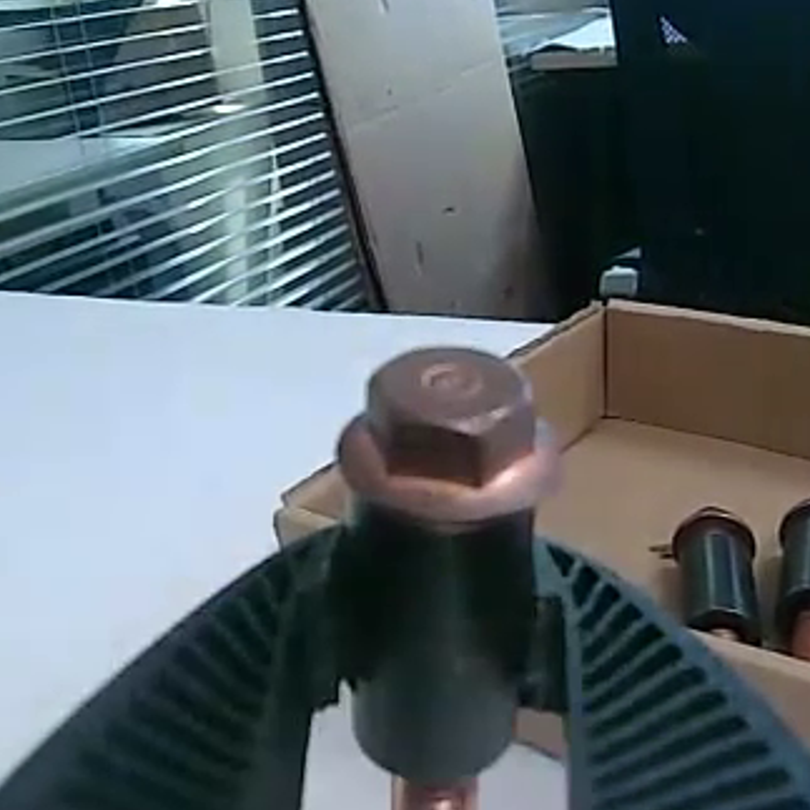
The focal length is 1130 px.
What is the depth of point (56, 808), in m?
0.086
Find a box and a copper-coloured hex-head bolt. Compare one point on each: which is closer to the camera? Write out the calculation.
Box: at (680, 412), depth ≈ 37.4 cm
Copper-coloured hex-head bolt: at (452, 450), depth ≈ 11.0 cm
Comparison: 11.0 < 37.4
Closer: copper-coloured hex-head bolt
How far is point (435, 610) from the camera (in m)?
0.116
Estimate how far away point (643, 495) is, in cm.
35.1
